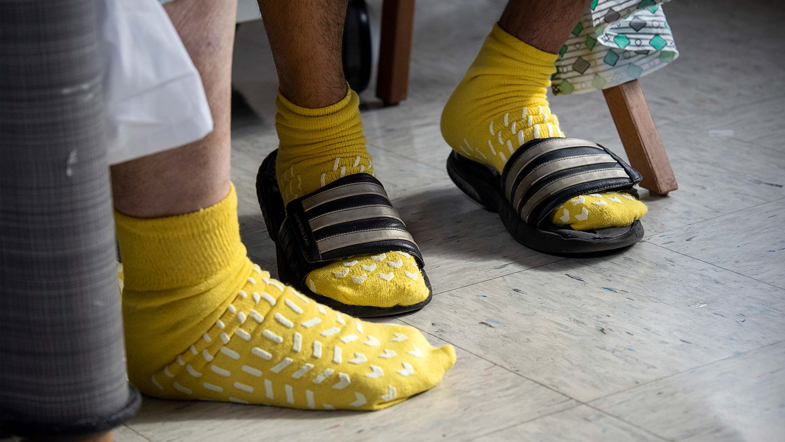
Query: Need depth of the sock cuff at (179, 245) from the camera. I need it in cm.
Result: 86.8 centimeters
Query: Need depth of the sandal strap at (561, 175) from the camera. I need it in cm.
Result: 114.8 centimeters
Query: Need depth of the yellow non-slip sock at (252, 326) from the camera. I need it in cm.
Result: 90.1 centimeters
